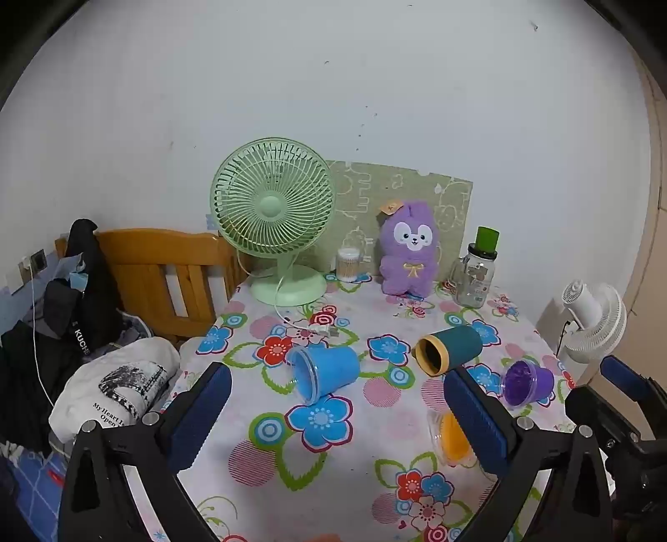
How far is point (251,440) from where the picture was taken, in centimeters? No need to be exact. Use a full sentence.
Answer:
Measured from the camera, point (251,440) is 26 centimeters away.
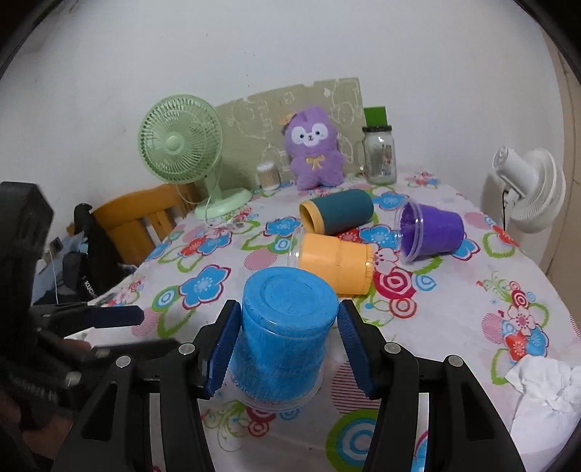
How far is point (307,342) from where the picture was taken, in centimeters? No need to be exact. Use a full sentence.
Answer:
Measured from the camera, point (307,342) is 10 centimeters away.
